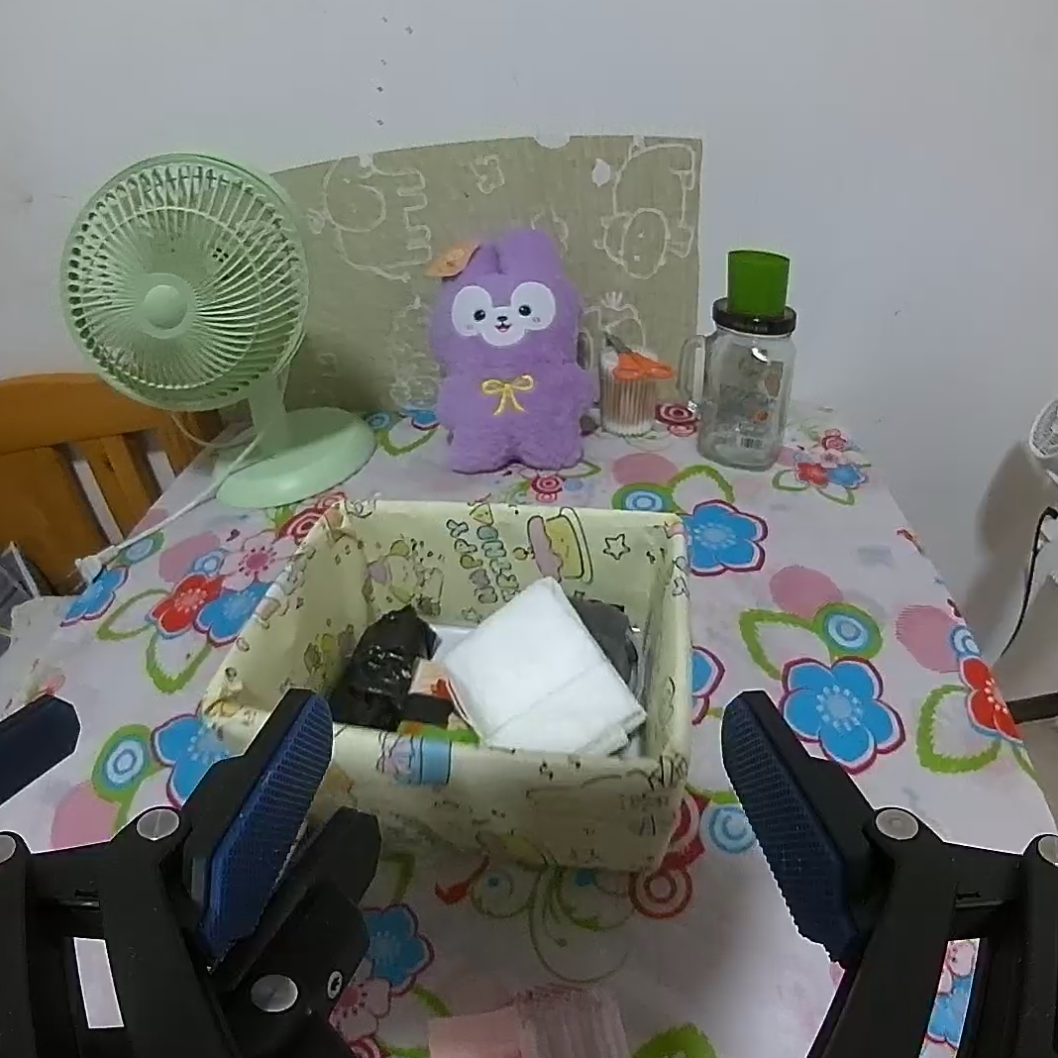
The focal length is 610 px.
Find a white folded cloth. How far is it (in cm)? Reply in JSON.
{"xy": [546, 678], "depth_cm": 26.9}
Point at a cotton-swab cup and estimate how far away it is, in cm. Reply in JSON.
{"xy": [630, 395], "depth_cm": 54.8}
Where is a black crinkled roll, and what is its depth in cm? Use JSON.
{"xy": [382, 668], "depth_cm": 32.0}
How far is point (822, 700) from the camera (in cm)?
31.5
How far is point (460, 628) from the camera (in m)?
0.367
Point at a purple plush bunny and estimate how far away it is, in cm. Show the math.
Position in the image: (513, 356)
Edge pixels: (439, 361), (576, 345)
Size in the image = sqrt((576 - 439)^2 + (361 - 345)^2) = 138 px
True size: about 12.2 cm
Distance = focal length * true size / size in the image = 610 * 12.2 / 138 = 53.9 cm
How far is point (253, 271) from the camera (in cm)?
37.1
